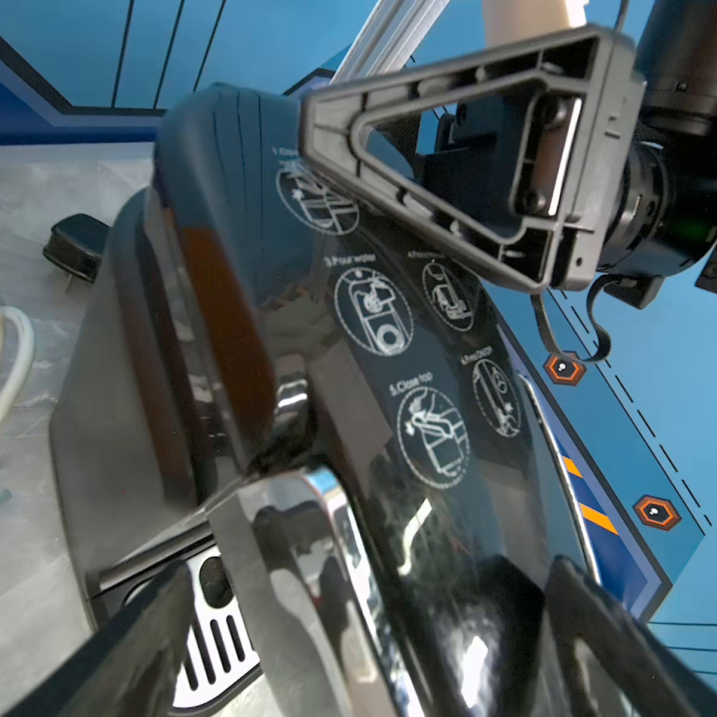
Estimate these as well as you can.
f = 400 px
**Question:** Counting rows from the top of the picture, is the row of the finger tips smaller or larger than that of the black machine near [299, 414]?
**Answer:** The row number is larger for the finger tips.

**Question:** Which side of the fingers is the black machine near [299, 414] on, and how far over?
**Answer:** I'd say 1.6 cm left.

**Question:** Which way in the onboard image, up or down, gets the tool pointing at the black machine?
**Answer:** Camera frame says up.

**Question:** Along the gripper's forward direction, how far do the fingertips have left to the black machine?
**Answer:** Looks like 0.8 cm.

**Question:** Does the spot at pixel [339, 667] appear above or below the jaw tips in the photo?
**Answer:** The spot at pixel [339, 667] appears below the jaw tips in the photo.

